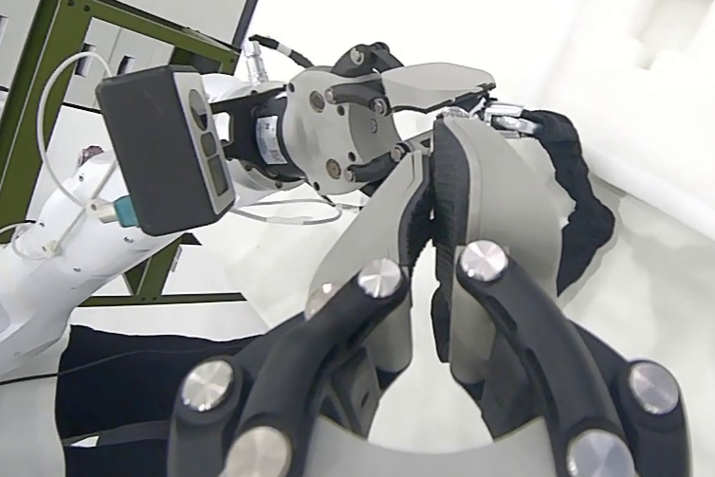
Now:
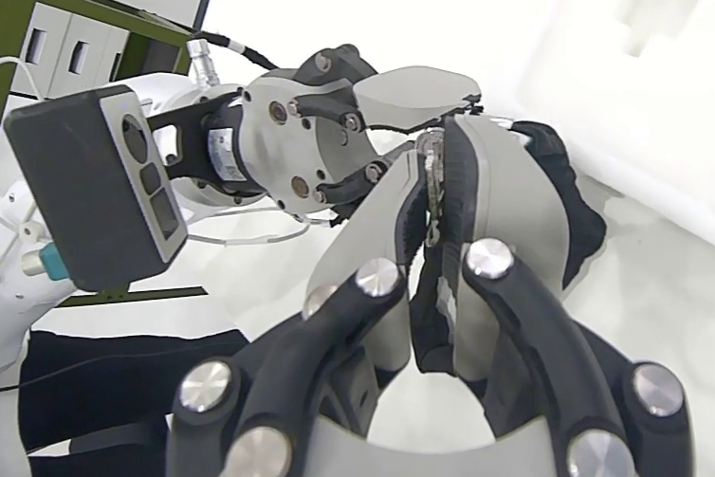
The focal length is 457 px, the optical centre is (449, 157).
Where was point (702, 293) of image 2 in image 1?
[709, 293]
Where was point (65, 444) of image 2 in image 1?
[95, 437]
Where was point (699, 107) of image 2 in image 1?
[705, 115]
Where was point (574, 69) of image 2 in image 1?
[589, 80]
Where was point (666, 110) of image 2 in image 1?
[674, 118]
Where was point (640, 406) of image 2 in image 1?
on the gripper
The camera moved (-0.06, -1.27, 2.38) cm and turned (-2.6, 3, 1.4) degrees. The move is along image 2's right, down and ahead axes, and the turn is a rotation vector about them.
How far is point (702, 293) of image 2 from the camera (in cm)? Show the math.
In image 1: (709, 293)
Lens distortion: too large to triangulate
Estimated depth ≈ 25.6 cm
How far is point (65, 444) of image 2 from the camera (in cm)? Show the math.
In image 1: (95, 437)
Lens distortion: too large to triangulate
Estimated depth ≈ 59.1 cm
